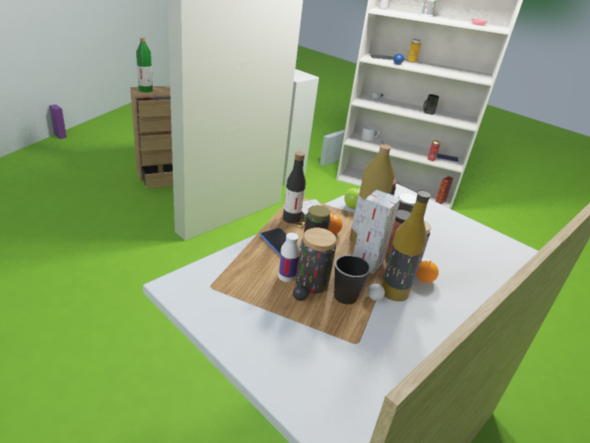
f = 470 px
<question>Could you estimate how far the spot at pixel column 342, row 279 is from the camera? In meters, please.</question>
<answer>1.15</answer>
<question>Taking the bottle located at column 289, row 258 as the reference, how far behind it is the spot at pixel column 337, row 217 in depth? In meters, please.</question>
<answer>0.23</answer>
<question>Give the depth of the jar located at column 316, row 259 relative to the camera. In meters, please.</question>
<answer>1.15</answer>
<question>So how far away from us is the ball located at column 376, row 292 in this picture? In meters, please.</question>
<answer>1.20</answer>
